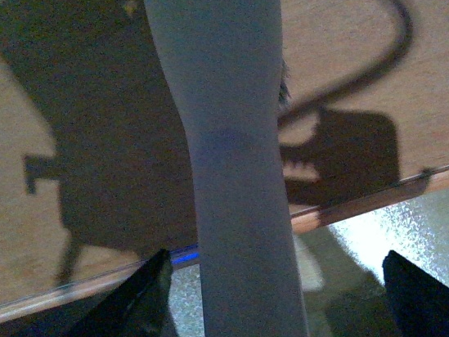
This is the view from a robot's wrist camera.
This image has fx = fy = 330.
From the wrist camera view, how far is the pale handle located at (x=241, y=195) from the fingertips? I estimate 28 mm.
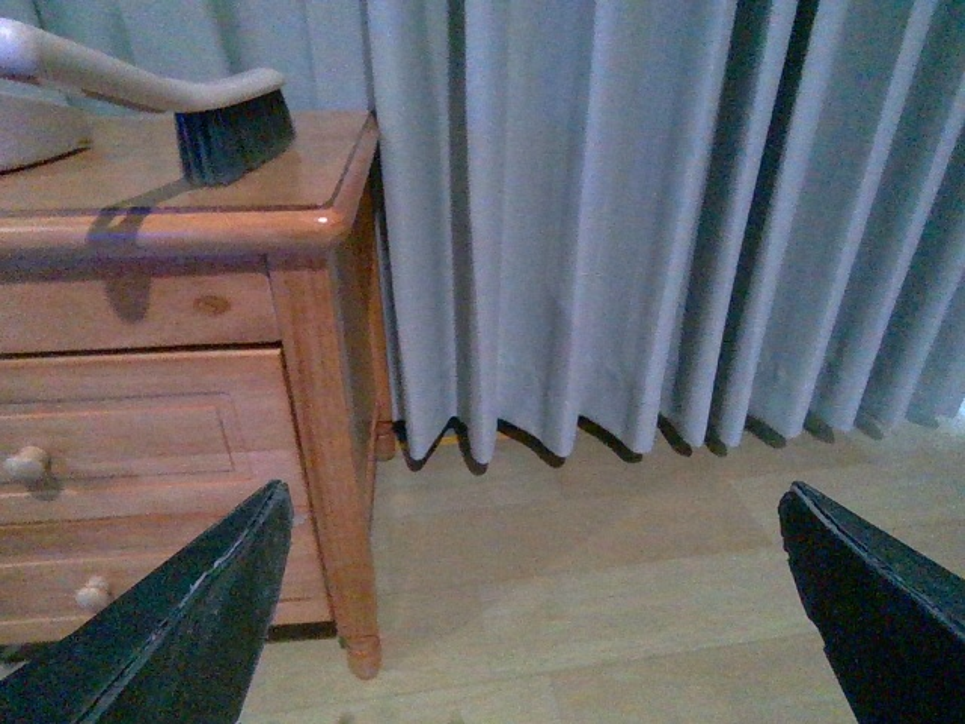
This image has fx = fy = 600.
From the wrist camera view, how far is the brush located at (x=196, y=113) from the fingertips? I estimate 432 mm.
